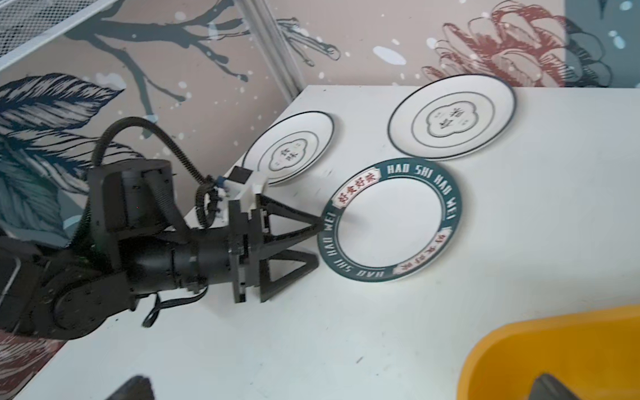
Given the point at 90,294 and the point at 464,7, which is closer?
the point at 90,294

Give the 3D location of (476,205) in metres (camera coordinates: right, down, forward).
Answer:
(0.182, 0.005, 0.426)

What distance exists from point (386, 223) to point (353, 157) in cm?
15.4

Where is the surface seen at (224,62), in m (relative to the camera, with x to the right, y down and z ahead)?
(-0.189, -0.260, 0.757)

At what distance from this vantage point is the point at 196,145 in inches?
29.64

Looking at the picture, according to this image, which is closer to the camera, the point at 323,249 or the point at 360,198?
the point at 323,249

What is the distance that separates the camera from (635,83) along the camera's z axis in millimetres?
442

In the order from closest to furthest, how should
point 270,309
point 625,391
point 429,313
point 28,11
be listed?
point 625,391, point 429,313, point 270,309, point 28,11

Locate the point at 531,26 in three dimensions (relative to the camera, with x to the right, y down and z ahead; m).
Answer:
(0.284, -0.217, 0.478)

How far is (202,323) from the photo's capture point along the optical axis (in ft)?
1.624

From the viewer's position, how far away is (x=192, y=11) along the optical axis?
694 mm

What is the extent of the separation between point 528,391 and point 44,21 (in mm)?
679

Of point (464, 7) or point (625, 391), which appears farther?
point (464, 7)

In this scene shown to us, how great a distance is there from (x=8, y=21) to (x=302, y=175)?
429 millimetres

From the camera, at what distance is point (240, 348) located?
443mm

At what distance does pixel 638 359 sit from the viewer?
0.243 metres

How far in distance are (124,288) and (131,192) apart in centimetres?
8.2

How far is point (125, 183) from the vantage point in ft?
1.156

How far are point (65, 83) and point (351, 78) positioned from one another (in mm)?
487

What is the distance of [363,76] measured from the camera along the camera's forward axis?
28.58 inches

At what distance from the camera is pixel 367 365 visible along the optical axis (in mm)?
364

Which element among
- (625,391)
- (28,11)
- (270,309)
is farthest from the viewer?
(28,11)

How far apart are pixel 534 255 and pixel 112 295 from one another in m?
0.395
